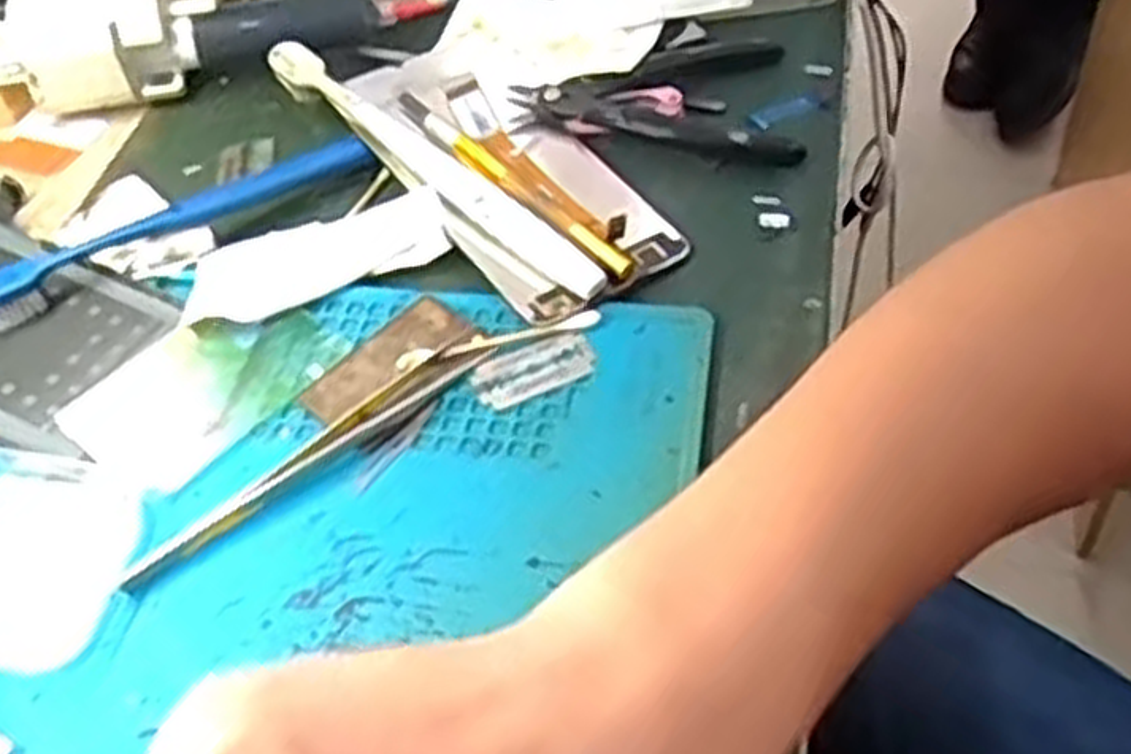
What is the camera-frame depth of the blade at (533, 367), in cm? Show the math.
Opposite edges: (474, 394), (592, 349)
Real span parallel to the image plane ≈ 4.4 cm
Span in pixels = √((592 - 474)² + (394 - 349)²) = 126 px
Focal length ≈ 1210 px
Distance from the camera = focal length × real span / span in pixels = 1210 × 4.4 / 126 = 42.3 cm
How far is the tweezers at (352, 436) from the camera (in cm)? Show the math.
Opposite edges: (122, 584), (597, 312)
Real span parallel to the image plane ≈ 18.2 cm
Span in pixels = √((597 - 122)² + (584 - 312)²) = 547 px
Distance from the camera = focal length × real span / span in pixels = 1210 × 18.2 / 547 = 40.3 cm
